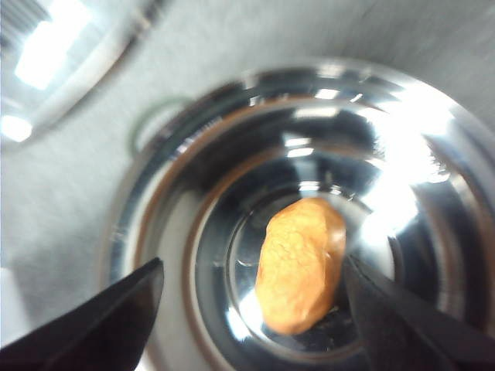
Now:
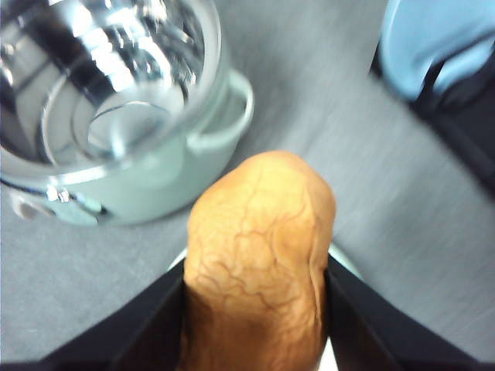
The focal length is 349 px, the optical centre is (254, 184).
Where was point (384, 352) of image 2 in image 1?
on the gripper
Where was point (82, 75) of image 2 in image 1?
[252, 182]
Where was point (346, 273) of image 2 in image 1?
on the gripper
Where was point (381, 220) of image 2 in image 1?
out of view
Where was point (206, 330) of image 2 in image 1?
moved
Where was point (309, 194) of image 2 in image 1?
moved
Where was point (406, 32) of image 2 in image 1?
out of view
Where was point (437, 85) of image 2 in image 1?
out of view
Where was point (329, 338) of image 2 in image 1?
on the gripper
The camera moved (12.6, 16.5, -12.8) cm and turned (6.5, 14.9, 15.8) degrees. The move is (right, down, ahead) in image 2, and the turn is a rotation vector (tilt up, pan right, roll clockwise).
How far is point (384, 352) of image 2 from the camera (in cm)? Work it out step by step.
In image 1: it moves with the camera, so can't triangulate
Estimated depth ≈ 7.3 cm
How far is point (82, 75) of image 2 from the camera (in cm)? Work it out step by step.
In image 1: (252, 182)
Lens distortion: small
Without the rotation = (252, 182) rotated by (-6.5, -14.9, -15.8) degrees = (165, 236)
Shift in y = 236 - 75 = 161 px
Pixels from centre = 236 - 184 = 52 px
Depth = (focal length · move down - pixels from centre · move ahead) / shift = (349 · 16.5 - 52 · (-12.8)) / 161 = (5758.5 - (-665.6)) / 161 = 6424.1 / 161 = 39.9 cm
